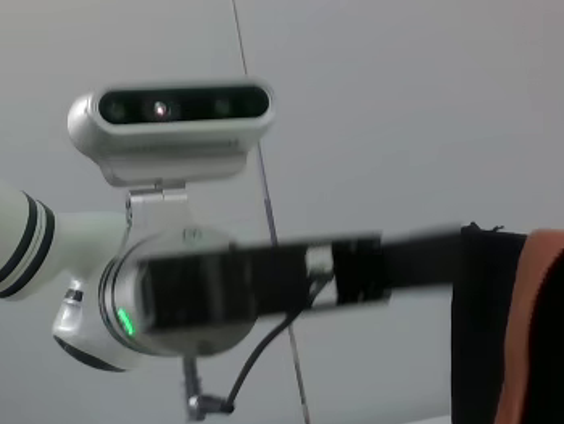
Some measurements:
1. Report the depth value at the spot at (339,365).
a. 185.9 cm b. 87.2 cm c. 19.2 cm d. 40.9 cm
b.
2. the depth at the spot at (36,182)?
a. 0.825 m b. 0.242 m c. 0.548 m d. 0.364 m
a.
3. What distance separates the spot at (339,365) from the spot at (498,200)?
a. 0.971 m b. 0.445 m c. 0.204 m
c.
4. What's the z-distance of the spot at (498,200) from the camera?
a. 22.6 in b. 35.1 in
b.
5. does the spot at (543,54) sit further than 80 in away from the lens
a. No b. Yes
a.
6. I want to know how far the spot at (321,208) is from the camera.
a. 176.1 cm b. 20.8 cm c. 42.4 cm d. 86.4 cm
d.
